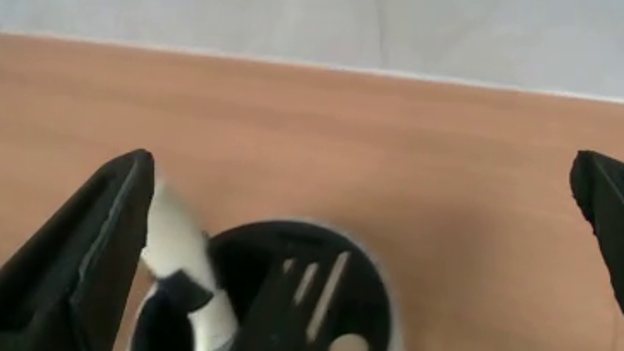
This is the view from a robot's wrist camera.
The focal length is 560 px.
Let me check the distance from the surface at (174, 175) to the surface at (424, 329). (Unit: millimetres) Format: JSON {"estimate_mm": 396}
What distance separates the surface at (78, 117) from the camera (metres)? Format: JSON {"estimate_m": 0.904}
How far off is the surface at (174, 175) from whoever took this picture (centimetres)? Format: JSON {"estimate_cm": 74.6}
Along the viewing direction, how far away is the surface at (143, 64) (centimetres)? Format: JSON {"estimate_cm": 97.9}
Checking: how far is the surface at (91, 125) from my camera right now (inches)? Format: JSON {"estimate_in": 34.6}
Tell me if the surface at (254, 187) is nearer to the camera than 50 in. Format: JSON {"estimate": true}
